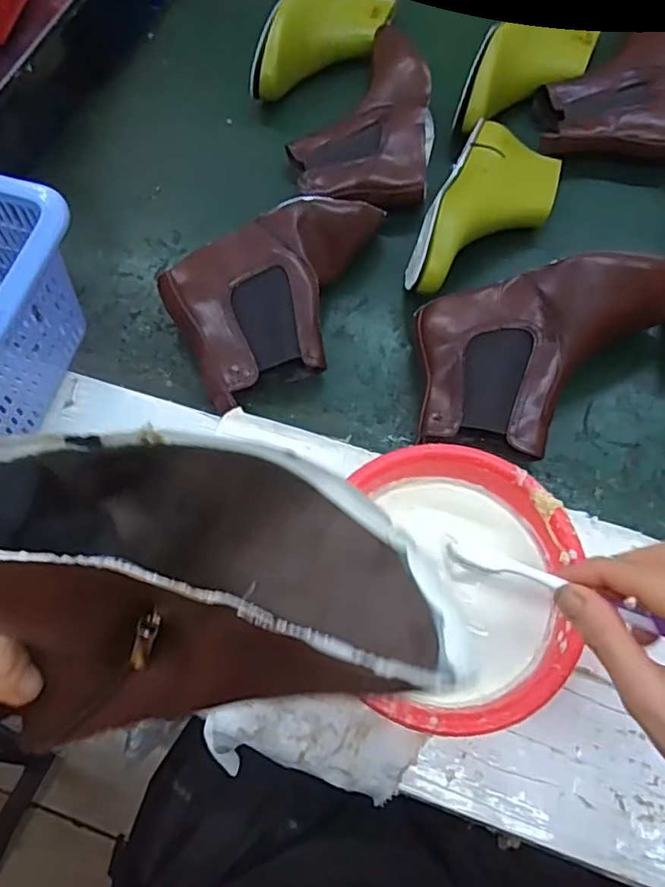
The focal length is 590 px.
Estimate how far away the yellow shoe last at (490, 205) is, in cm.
62.5
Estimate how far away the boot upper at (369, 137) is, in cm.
70.1
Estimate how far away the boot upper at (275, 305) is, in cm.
58.9
